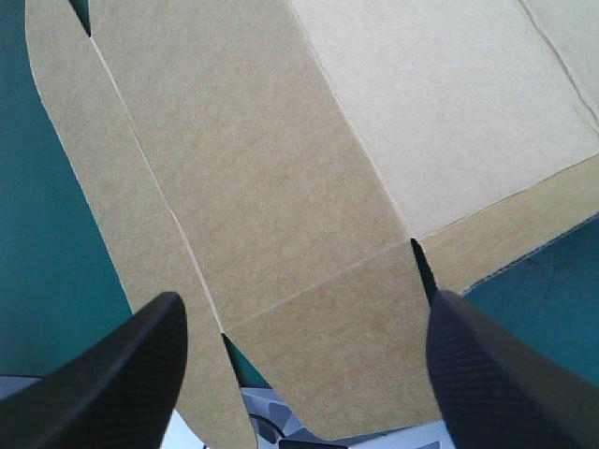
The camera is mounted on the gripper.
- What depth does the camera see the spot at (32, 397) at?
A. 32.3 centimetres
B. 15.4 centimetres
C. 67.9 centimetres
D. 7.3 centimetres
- D
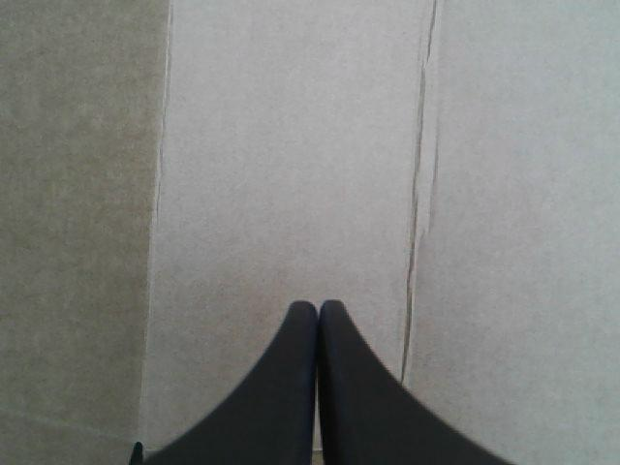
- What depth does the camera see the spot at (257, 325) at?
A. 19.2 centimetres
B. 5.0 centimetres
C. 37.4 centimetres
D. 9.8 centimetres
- A
